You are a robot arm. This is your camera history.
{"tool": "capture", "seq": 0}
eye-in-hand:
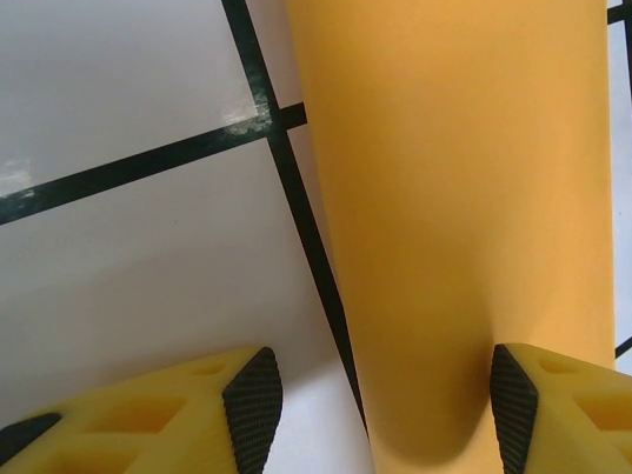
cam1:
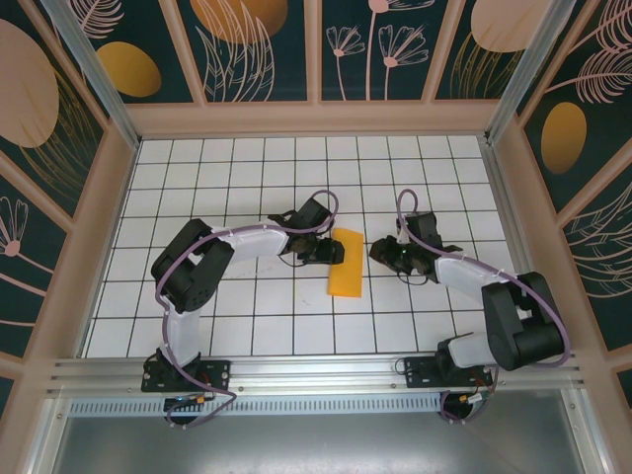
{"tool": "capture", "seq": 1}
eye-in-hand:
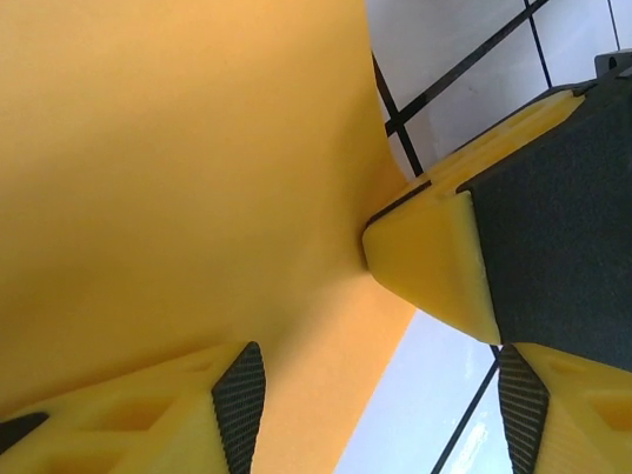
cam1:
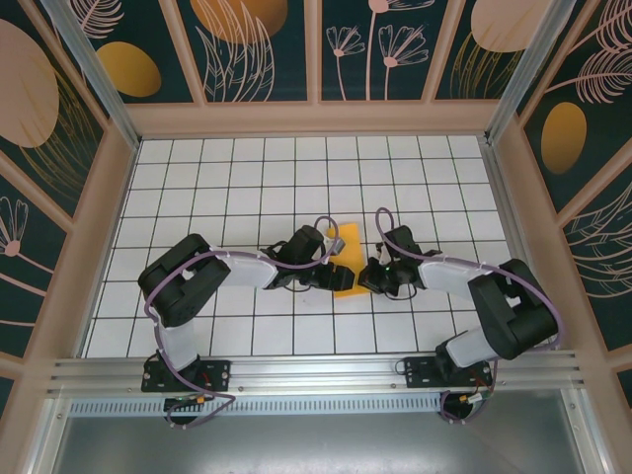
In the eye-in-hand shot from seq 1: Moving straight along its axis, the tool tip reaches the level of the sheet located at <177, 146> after 1.6 cm.
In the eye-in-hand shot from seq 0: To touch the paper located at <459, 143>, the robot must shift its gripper 1.6 cm right, 4.0 cm up and 1.9 cm forward.
